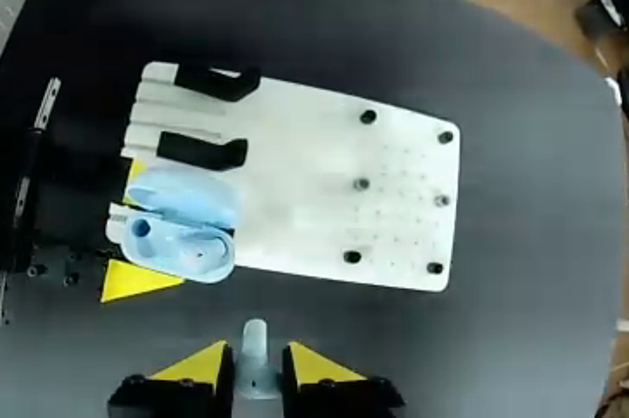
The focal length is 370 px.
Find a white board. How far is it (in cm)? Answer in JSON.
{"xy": [308, 215], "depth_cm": 29.3}
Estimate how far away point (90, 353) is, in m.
0.27
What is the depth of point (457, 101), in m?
0.33
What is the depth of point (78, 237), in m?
0.28
